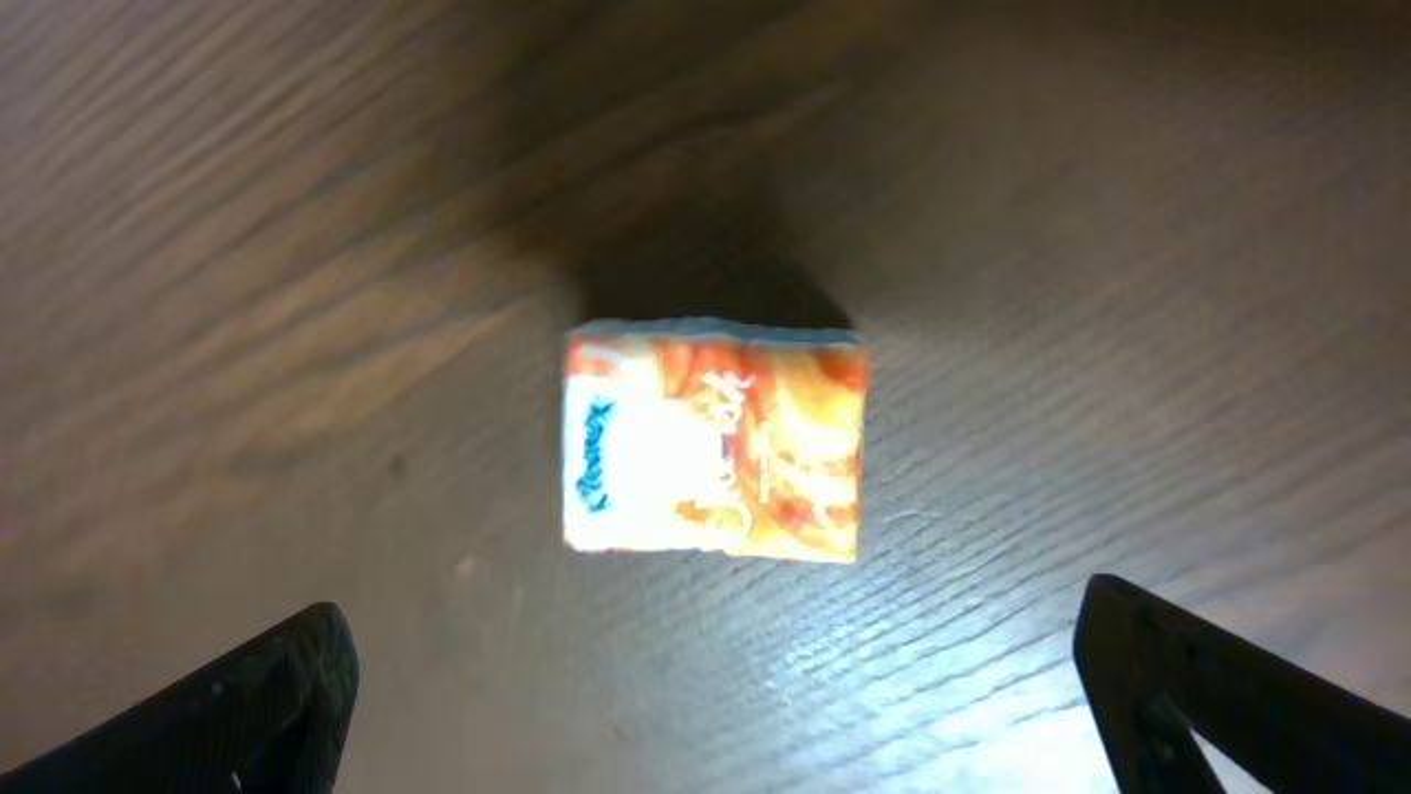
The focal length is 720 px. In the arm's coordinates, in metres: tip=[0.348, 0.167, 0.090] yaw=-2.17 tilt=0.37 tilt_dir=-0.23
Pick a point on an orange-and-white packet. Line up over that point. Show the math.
Orange-and-white packet: pixel (713, 404)
Spot straight below the gripper: (743, 518)
Error right in the image: about -0.007 m
Error up in the image: about 0.027 m
Image right, in the arm's axes = (cos(yaw), sin(yaw)) = (cos(-2.17), sin(-2.17)) = (-0.564, -0.826)
Image up, in the arm's axes = (-sin(yaw), cos(yaw)) = (0.826, -0.564)
Move = error right * image right + error up * image up = -0.007 * (-0.564, -0.826) + 0.027 * (0.826, -0.564) = (0.026, -0.009) m
New position = tip + move = (0.348, 0.167) + (0.026, -0.009) = (0.374, 0.158) m
Length of the move = sqrt(0.026^2 + (-0.009)^2) = 0.028 m
Already lined up (within 0.02 m)? 0.028 >= 0.02, so no
